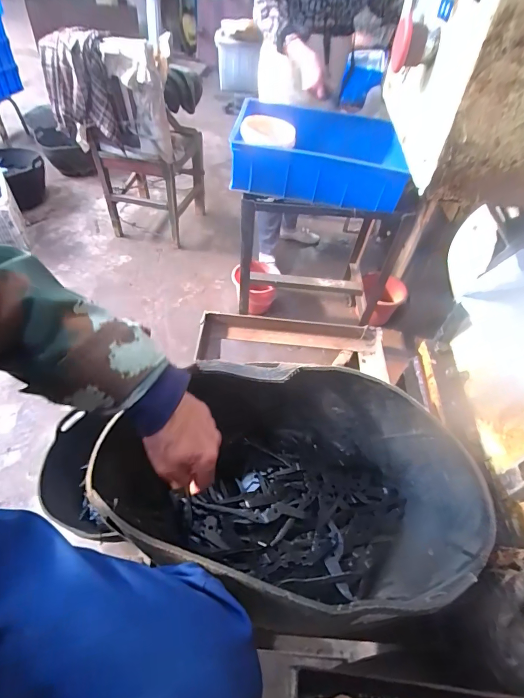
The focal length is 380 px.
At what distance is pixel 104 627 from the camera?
0.813ft

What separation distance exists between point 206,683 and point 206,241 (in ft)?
7.724

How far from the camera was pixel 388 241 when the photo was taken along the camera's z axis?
72.54 inches

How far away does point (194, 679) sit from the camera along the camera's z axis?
0.754 ft

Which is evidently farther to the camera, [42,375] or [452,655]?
[452,655]

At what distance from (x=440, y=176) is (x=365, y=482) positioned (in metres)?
0.426

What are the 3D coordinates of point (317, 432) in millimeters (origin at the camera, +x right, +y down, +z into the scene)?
(92, 140, 626)

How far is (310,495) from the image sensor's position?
0.535 metres

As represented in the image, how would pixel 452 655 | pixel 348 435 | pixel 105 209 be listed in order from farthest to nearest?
pixel 105 209 → pixel 348 435 → pixel 452 655

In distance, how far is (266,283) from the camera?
64.00 inches

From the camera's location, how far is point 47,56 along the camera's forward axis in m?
1.448

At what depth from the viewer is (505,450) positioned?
0.499 meters

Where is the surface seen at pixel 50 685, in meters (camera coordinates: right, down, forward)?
(-0.129, 0.204, 0.228)

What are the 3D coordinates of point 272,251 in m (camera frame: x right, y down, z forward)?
(0.055, -0.528, 2.038)

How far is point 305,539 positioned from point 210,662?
27.0 centimetres

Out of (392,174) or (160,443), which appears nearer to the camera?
(160,443)

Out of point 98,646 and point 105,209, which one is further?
point 105,209

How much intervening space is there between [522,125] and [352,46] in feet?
4.830

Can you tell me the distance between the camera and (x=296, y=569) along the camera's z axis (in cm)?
45.7

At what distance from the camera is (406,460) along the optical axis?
0.539 m

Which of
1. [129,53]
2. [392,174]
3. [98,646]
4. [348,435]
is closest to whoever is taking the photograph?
[98,646]

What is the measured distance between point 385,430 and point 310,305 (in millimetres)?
1357

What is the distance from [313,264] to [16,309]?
1.907m
